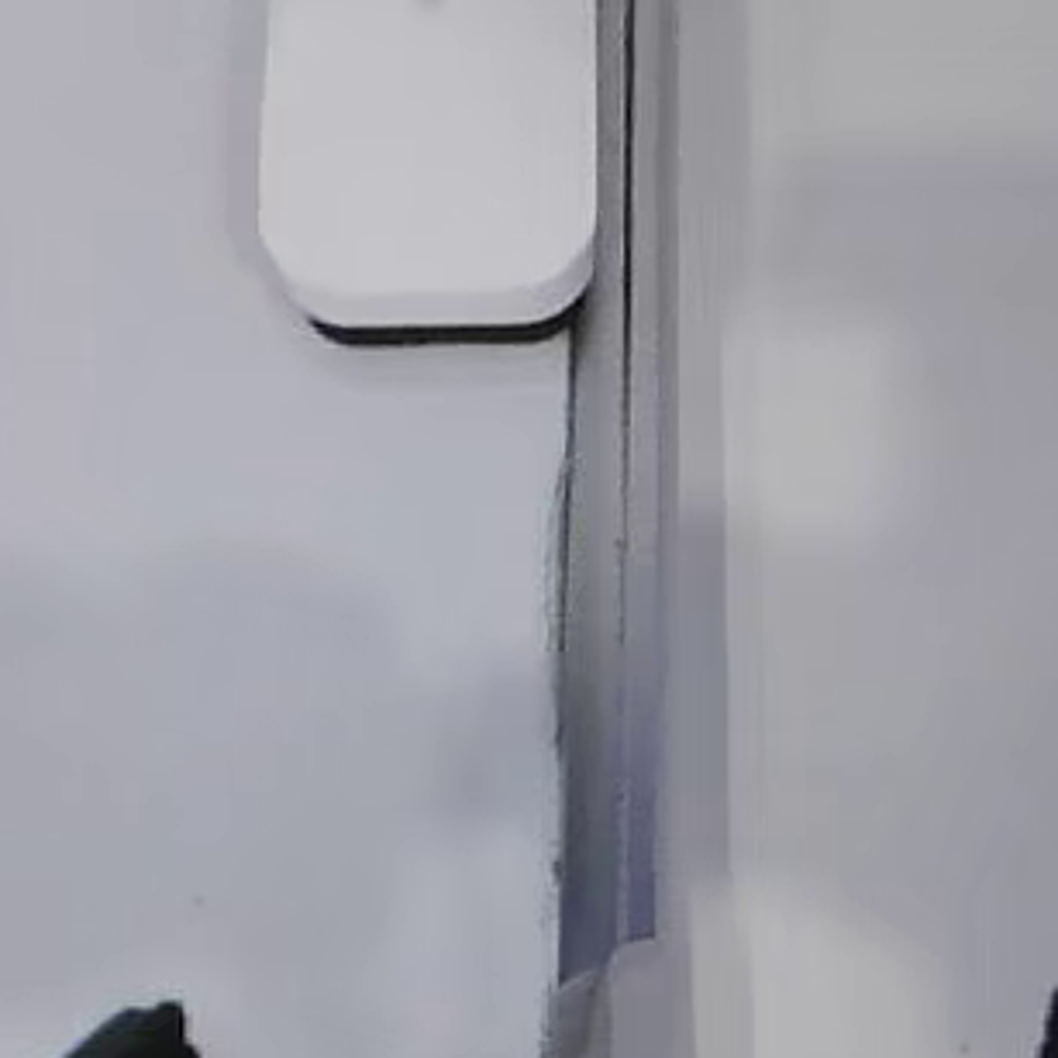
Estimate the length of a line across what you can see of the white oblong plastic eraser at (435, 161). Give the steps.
True size ≈ 6.2 cm
Endpoints: (256, 161), (597, 161)
Size in pixels = 597 - 256 = 341 px
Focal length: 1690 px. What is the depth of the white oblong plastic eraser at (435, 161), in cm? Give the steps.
Depth = focal length · true size / size in pixels = 1690 · 6.2 / 341 = 30.7 cm
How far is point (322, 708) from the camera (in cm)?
30.5
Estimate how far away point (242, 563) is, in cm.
31.6
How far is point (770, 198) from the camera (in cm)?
35.7
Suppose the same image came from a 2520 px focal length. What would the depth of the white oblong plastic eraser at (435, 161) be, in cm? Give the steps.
Depth = focal length · true size / size in pixels = 2520 · 6.2 / 341 = 45.8 cm
